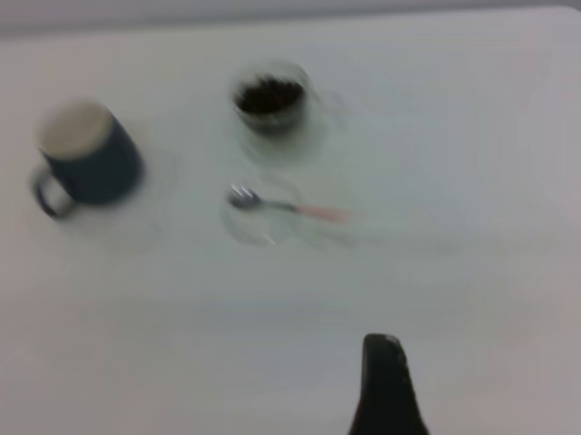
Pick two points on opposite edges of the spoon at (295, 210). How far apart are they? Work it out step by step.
True size ≈ 13.4 cm
Edge pixels: (227, 194), (344, 222)
Apparent size = √((344 − 227)² + (222 − 194)²) = 120 px
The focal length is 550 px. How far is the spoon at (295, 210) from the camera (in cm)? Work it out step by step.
Depth = focal length × true size / apparent size = 550 × 13.4 / 120 = 61.4 cm
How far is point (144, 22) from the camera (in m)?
0.804
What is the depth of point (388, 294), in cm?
52.2
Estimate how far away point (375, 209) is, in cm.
57.5
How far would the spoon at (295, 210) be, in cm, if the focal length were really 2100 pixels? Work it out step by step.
Depth = focal length × true size / apparent size = 2100 × 13.4 / 120 = 234.5 cm
